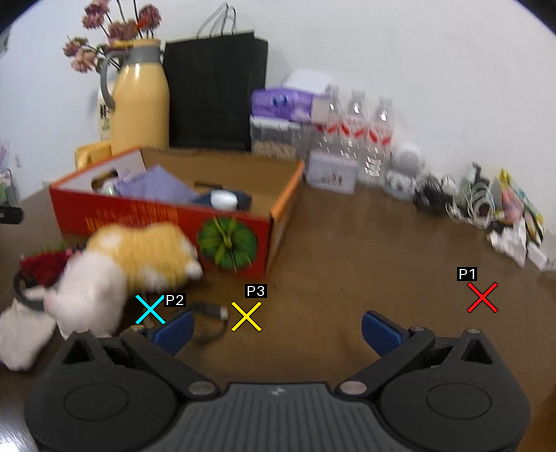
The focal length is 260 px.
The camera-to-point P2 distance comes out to 19.9 centimetres.
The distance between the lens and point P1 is 25.9 centimetres.
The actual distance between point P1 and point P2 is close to 38.4 centimetres.
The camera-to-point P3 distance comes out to 21.1 centimetres.
